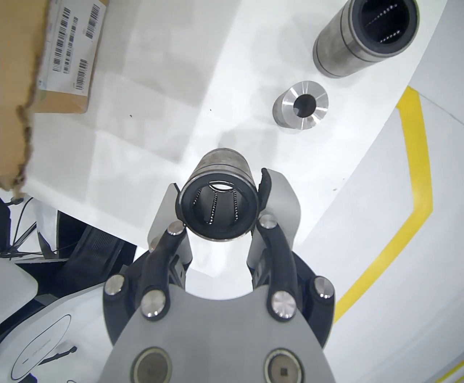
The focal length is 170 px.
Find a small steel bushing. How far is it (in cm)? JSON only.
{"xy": [299, 105], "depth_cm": 14.3}
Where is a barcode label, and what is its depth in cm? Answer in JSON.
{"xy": [73, 47], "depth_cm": 15.5}
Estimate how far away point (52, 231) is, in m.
0.59
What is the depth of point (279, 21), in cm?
15.9
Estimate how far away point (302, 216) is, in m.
0.22
